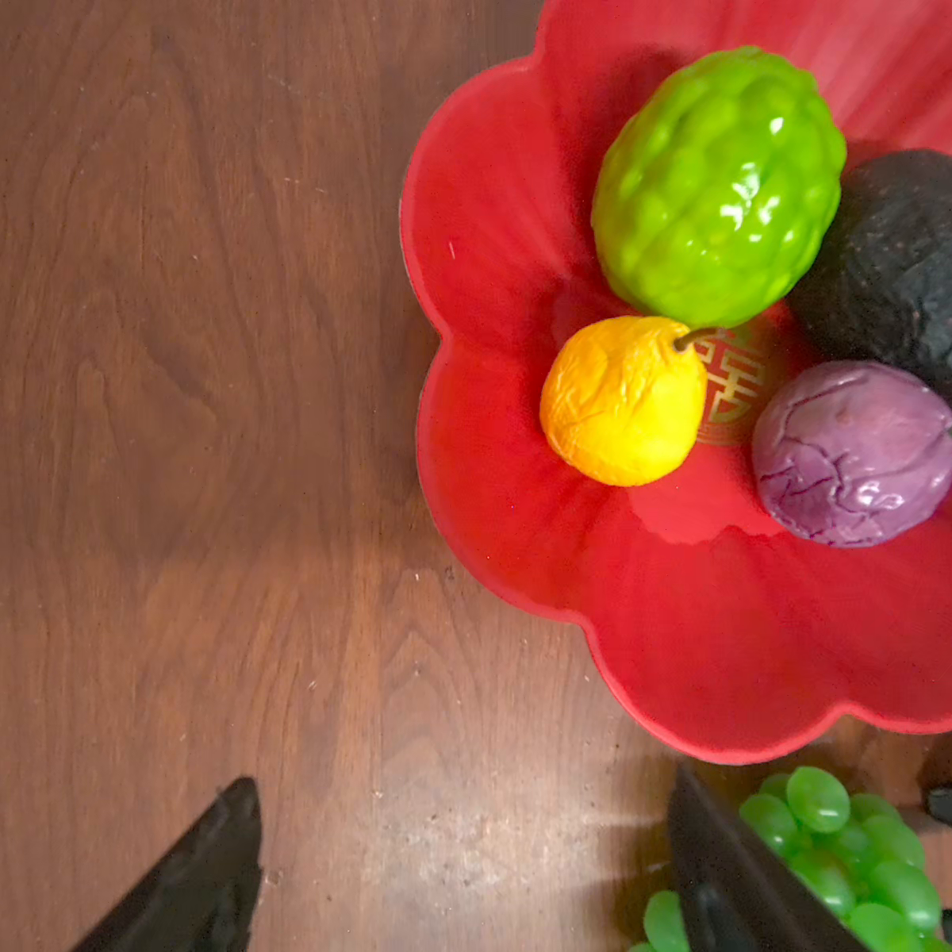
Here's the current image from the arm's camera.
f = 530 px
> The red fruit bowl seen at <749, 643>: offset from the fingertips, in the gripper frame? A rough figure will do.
9 cm to the right, 4 cm down, 7 cm forward
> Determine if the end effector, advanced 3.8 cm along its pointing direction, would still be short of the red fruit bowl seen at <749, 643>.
yes
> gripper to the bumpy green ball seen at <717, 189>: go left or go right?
right
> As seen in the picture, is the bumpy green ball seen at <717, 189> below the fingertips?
no
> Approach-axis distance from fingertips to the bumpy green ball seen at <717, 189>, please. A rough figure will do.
11 cm
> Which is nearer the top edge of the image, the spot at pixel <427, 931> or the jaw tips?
the jaw tips
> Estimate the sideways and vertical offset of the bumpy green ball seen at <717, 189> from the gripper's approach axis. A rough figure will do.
8 cm to the right, 9 cm up
